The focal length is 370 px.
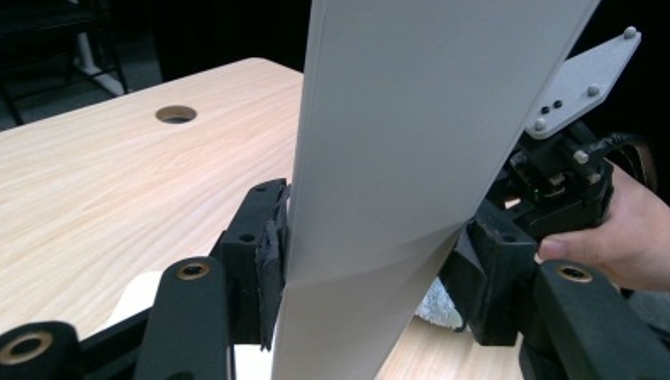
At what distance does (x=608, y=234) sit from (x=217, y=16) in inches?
55.89

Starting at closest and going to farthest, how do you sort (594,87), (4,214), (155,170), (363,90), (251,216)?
(363,90), (251,216), (594,87), (4,214), (155,170)

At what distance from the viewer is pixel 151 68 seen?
2028 millimetres

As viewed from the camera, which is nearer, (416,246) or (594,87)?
(416,246)

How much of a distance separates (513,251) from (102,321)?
0.266 m

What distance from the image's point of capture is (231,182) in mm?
379

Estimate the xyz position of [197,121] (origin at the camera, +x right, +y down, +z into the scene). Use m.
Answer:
(-0.173, -0.086, 0.461)

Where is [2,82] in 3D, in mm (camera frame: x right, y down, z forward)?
(-1102, -357, 1201)

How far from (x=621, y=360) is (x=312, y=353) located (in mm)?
95

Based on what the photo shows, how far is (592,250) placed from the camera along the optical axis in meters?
0.224

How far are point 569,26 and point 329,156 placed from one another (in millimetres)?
45

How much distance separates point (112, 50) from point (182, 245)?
5.046ft

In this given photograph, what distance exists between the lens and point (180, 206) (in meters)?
0.340

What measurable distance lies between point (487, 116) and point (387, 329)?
73 mm

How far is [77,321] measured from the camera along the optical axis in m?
0.240

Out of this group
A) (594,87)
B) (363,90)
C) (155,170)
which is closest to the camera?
(363,90)

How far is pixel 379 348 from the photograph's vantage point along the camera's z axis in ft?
0.401

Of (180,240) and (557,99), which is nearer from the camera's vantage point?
(557,99)

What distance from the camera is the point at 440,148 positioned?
0.236 feet

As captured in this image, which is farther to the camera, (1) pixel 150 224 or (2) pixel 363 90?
(1) pixel 150 224

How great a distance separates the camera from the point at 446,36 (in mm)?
59

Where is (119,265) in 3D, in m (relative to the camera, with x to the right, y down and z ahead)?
(-0.165, 0.058, 0.279)

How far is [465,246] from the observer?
3.38 inches
